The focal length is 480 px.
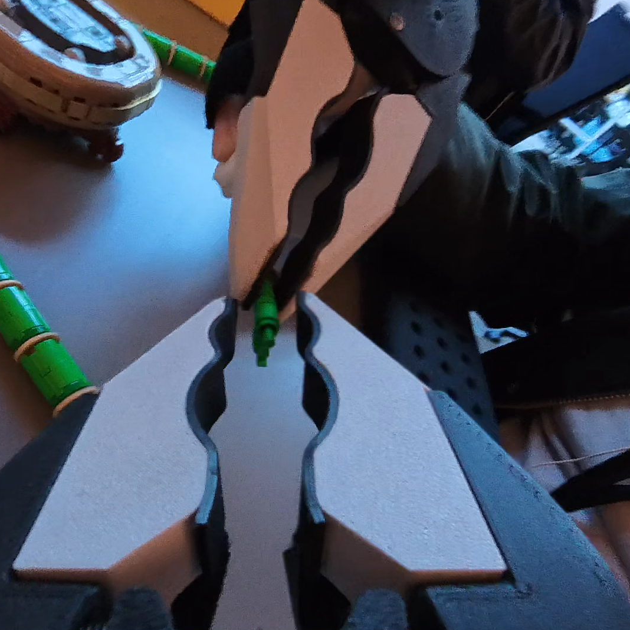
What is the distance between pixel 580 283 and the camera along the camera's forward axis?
389 mm

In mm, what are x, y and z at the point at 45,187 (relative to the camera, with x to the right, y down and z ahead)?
(-137, -64, 231)

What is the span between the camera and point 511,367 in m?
0.42

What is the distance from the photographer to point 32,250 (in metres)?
0.20

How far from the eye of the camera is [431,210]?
1.098 feet

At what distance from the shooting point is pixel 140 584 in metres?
0.06

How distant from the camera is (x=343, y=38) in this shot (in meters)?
0.17

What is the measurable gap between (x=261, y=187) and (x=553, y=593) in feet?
0.41

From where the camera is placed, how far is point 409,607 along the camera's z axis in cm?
6.3

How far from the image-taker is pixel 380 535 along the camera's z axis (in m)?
0.07

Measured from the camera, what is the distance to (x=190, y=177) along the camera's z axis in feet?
1.01

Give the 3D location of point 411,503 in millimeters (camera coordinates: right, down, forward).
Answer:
(14, 29, 73)

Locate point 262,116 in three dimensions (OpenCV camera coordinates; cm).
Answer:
(-1.8, -6.1, 15.1)
